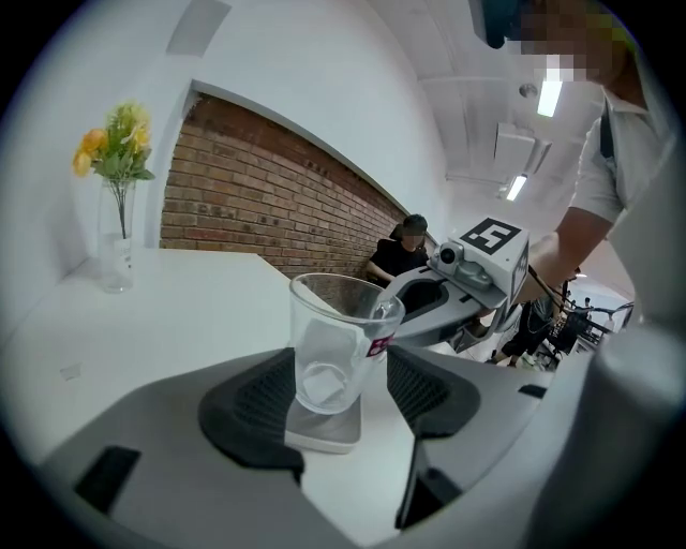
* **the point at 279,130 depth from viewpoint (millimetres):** 672
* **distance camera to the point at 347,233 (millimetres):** 1371
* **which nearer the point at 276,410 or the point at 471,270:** point at 276,410
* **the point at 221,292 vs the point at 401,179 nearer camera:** point at 221,292
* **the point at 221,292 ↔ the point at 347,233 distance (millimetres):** 1178
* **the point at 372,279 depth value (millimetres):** 1344
